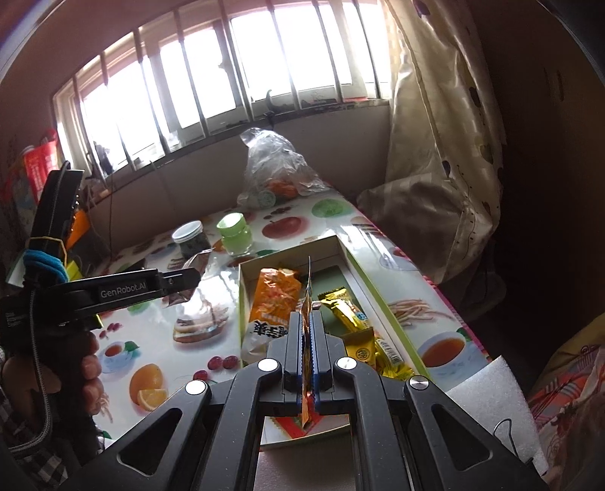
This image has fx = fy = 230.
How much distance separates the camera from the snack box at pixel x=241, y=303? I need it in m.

0.269 meters

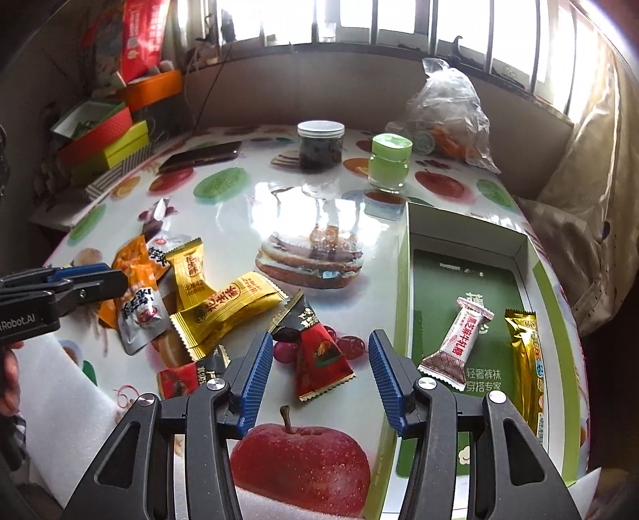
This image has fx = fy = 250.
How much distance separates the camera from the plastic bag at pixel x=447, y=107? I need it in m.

0.323 meters

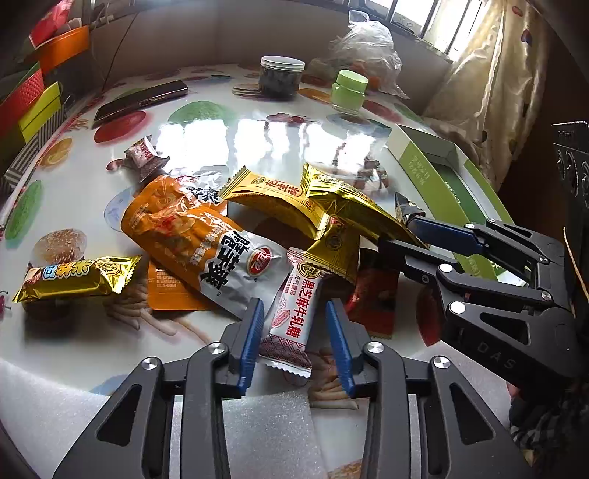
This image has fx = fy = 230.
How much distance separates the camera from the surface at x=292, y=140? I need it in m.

0.229 meters

